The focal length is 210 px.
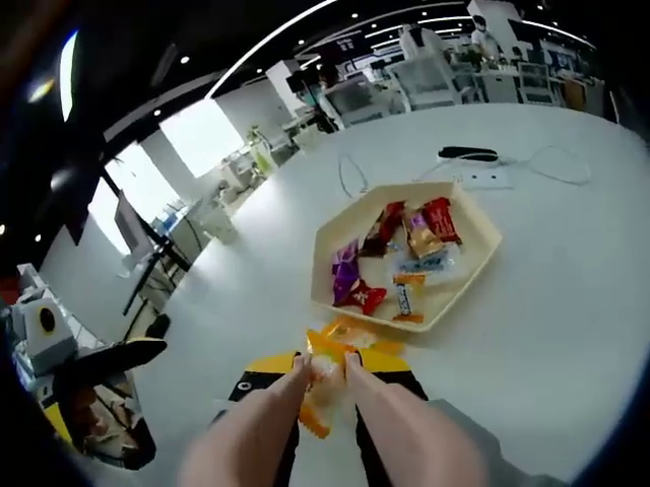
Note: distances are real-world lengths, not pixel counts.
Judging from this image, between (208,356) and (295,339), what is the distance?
0.16 meters

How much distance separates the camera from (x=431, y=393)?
0.12m

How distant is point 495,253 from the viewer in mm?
175

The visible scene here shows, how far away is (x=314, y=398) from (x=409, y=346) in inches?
3.86

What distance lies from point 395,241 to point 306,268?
5.15 inches

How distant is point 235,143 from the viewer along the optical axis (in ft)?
14.76

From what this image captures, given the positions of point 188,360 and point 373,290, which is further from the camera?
point 188,360

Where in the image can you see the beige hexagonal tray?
(477,265)

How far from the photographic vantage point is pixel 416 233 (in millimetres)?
213

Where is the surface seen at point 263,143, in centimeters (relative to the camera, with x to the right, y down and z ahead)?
(-114.6, -188.4, 329.3)

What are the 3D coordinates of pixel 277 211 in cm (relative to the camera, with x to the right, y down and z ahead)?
(-12.2, -9.5, 49.4)

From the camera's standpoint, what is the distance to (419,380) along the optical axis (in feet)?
0.45

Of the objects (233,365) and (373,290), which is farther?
(233,365)

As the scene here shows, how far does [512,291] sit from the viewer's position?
14.1 cm

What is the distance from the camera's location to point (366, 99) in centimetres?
153.3

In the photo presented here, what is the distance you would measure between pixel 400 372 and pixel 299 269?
23.9 cm

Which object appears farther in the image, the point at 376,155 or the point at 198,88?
the point at 198,88

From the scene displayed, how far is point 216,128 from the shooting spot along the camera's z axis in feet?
13.38
